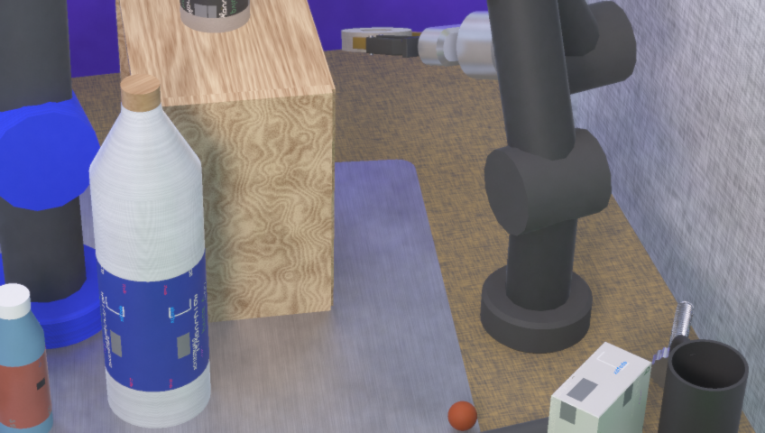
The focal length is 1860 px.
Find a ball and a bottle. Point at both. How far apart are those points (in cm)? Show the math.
Ball: pixel (462, 416), depth ≈ 155.3 cm
Bottle: pixel (151, 263), depth ≈ 146.4 cm
Offset in the image plane ≈ 28.0 cm
Depth offset = 155.3 - 146.4 = 8.9 cm
Distance = √(offset in the image plane² + depth offset²) = √(28.0² + 8.9²) = 29.4 cm
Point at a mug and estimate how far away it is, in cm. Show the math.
Position in the image: (704, 373)
Edge pixels: (665, 383), (745, 394)
Size in pixels = √((745 - 665)² + (394 - 383)²) = 81 px
True size ≈ 6.4 cm
Distance from the camera = focal length · true size / size in pixels = 1860 · 6.4 / 81 = 147.0 cm
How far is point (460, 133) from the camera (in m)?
1.947
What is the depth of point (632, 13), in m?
2.003
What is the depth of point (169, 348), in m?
1.517
